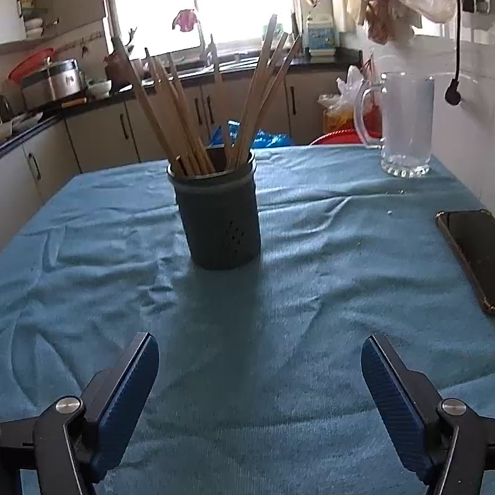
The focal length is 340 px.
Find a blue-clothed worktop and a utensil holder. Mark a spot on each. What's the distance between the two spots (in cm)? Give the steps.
Blue-clothed worktop: at (320, 308), depth ≈ 27.5 cm
Utensil holder: at (219, 216), depth ≈ 29.5 cm
Difference across the image ≈ 11.7 cm
Depth difference = 29.5 − 27.5 = 2.0 cm
Straight-line distance = √(difference across the image² + depth difference²) = √(11.7² + 2.0²) = 11.9 cm
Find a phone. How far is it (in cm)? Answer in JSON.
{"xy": [491, 260], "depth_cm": 28.1}
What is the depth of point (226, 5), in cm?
159.8
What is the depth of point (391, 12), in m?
0.72
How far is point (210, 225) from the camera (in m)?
0.30
